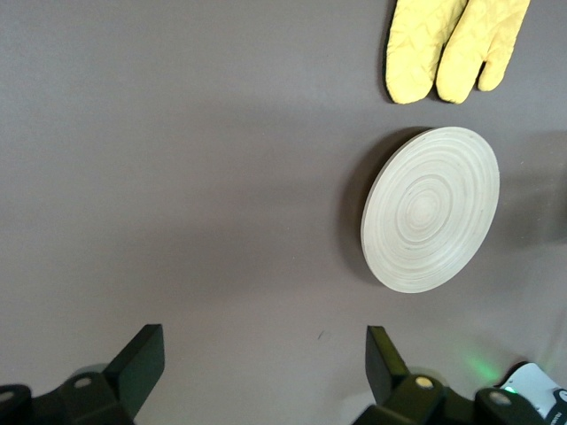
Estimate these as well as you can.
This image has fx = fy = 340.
The range from the camera to the point at (18, 86) is 357 mm.
The distance from the camera to the point at (59, 358) is 462 mm.
The distance between the lens and the point at (53, 170) is 392 mm.
The point at (31, 279) lies at roughly 418 mm from the camera.
Comparing the point at (369, 143) and the point at (7, 262), the smaller distance from the camera belongs to the point at (7, 262).
